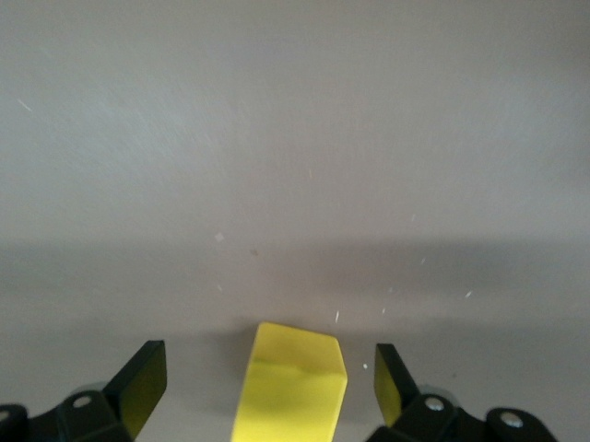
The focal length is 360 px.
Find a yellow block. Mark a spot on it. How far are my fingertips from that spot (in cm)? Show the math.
Where the fingertips would meet: at (273, 352), depth ≈ 16.4 cm
Yellow block: at (296, 377), depth ≈ 17.4 cm
Ahead = object depth - fingertip depth = 17.4 - 16.4 = 1.0 cm
Right of the fingertips ≈ 1.0 cm
Down from the fingertips ≈ 1.6 cm
Distance = √(ahead² + right² + down²) = √(1.0² + 1.0² + 1.6²) = 2.1 cm
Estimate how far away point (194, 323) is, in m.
0.223
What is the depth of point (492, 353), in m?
0.220
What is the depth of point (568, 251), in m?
0.212
